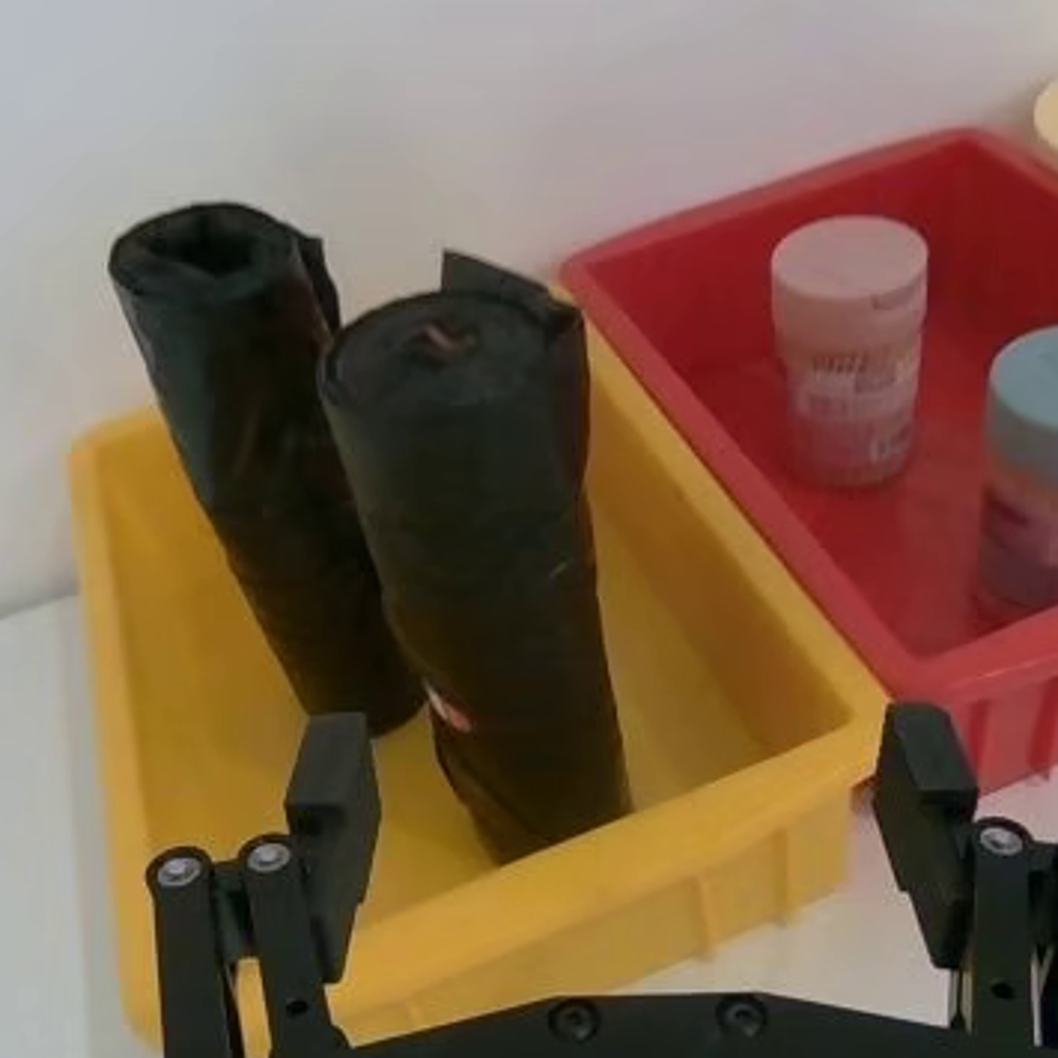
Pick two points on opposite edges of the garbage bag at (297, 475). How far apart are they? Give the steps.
Real size: about 16.6 cm
Edge pixels: (194, 206), (394, 726)
Size in pixels = sqrt((394 - 194)^2 + (726 - 206)^2) = 557 px
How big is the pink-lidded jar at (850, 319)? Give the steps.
Real size: about 9.3 cm
Edge pixels: (850, 219), (850, 487)
Size in pixels = 487 - 219 = 268 px
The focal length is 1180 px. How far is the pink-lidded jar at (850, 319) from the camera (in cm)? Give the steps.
Depth = focal length * real size / size in pixels = 1180 * 9.3 / 268 = 40.9 cm
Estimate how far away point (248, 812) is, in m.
0.373
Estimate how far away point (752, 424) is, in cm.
46.8
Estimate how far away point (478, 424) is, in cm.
21.7
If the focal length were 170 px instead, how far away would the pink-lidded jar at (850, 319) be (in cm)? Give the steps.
Depth = focal length * real size / size in pixels = 170 * 9.3 / 268 = 5.9 cm
